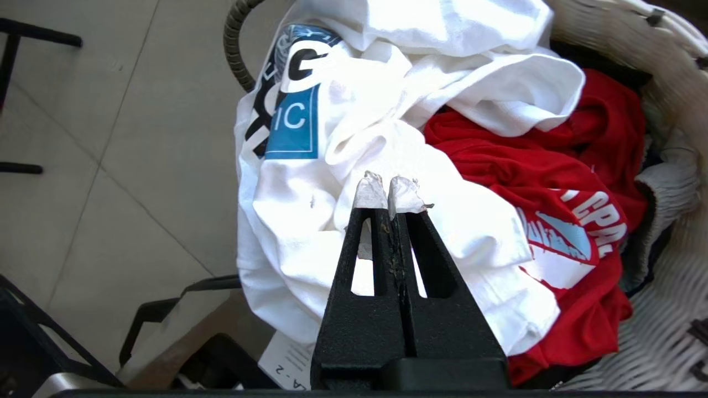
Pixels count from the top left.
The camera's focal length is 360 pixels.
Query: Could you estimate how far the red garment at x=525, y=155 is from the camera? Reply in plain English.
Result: 23.2 cm, roughly.
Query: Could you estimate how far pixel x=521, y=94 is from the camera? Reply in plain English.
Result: 22.3 cm, roughly.
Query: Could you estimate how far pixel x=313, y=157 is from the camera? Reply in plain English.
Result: 21.6 cm, roughly.
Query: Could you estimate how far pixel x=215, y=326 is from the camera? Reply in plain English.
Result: 46.1 cm, roughly.
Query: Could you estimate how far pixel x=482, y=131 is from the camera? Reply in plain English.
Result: 23.8 cm, roughly.
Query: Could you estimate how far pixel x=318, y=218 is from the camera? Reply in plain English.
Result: 21.9 cm, roughly.
